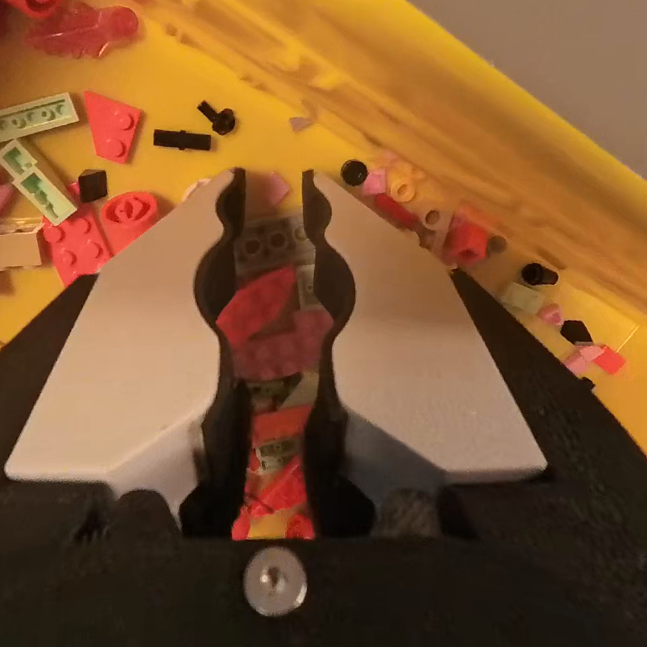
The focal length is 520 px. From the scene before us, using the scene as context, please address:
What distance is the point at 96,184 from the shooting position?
0.449 feet

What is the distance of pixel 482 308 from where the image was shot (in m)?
0.09

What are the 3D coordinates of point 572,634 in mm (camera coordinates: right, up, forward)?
(22, -27, 55)

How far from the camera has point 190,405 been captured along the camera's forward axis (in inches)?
2.87

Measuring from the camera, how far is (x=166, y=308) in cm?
8.7

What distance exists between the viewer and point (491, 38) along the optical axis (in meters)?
0.15

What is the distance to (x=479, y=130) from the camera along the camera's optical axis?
6.4 centimetres

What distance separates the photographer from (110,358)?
78 millimetres

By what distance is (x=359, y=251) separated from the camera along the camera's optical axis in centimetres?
10.1

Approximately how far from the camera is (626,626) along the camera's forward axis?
0.06 meters
